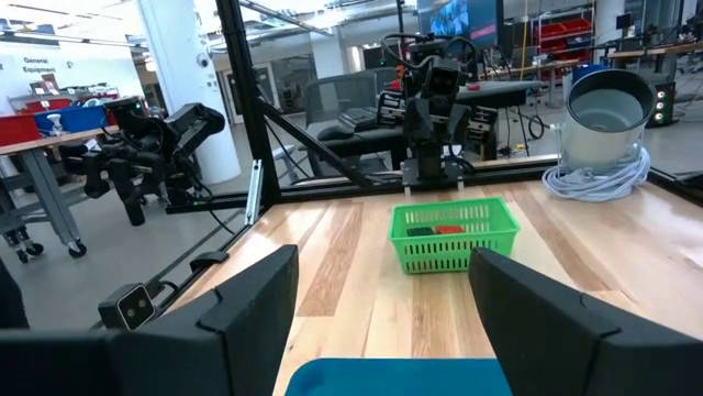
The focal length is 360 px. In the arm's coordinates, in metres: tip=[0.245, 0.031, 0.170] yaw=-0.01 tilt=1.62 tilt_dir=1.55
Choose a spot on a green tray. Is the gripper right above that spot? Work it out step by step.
Green tray: at (435, 253)
Where the gripper would land: below the picture
Offset right in the picture ≈ 0.069 m
Offset up in the picture ≈ 0.295 m
Picture right, in the arm's axes = (cos(yaw), sin(yaw)) = (cos(-0.01), sin(-0.01)) = (1.000, -0.010)
Picture up, in the arm's axes = (-sin(yaw), cos(yaw)) = (0.010, 1.000)
Move = offset right × picture right + offset up × picture up = 0.069 × (1.000, -0.010) + 0.295 × (0.010, 1.000) = (0.072, 0.294) m
New position = tip + move = (0.245, 0.031) + (0.072, 0.294) = (0.317, 0.325) m
Length of the move = √(0.072² + 0.294²) = 0.303 m
Lined up (within 0.02 m)? 0.303 ≥ 0.02, so no
